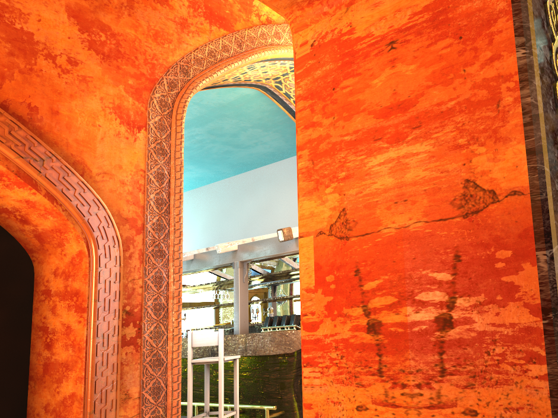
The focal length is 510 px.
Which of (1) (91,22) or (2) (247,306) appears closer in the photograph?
(1) (91,22)

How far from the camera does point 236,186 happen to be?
35.3 feet

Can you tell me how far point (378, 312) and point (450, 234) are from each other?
0.43m

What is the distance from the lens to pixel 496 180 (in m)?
1.64

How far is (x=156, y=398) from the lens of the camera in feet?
13.0

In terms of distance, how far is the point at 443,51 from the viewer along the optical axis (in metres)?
1.88

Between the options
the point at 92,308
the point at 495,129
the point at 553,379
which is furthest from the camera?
the point at 92,308

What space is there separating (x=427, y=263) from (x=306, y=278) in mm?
612

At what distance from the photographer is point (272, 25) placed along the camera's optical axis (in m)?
5.53

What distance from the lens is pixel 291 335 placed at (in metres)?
6.87

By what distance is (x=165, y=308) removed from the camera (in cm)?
414

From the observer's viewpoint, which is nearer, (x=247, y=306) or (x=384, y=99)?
(x=384, y=99)

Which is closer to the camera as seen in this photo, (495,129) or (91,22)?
(495,129)

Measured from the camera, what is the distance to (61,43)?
4049 mm

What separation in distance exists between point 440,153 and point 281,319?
5724mm

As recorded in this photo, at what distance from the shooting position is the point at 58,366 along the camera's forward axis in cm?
393

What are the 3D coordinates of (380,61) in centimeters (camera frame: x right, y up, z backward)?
(41, 61, -210)

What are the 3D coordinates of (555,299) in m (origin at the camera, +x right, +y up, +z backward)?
(0.87, -0.28, -1.45)

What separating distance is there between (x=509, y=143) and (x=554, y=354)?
0.72 metres

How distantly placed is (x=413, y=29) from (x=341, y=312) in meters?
1.18

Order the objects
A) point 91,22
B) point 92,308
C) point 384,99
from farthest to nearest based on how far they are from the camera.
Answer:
1. point 91,22
2. point 92,308
3. point 384,99

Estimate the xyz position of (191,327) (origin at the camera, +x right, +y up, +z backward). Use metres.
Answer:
(-1.73, -2.49, -11.06)

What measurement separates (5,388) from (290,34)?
13.4 ft
